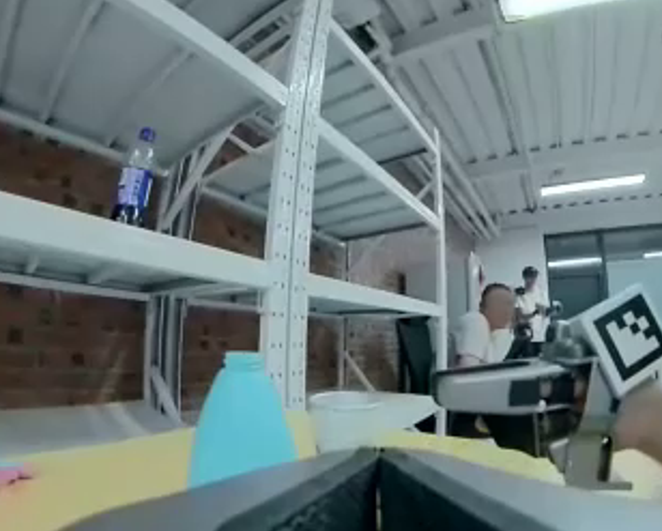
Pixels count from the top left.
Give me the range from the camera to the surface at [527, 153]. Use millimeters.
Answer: 2864mm
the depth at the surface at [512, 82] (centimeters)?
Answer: 215.7cm
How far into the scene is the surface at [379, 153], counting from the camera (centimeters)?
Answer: 164.7cm
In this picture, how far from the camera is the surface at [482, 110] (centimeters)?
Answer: 253.9cm
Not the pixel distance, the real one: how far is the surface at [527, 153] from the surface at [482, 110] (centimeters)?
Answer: 77.4cm
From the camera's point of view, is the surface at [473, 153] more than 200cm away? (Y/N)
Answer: Y
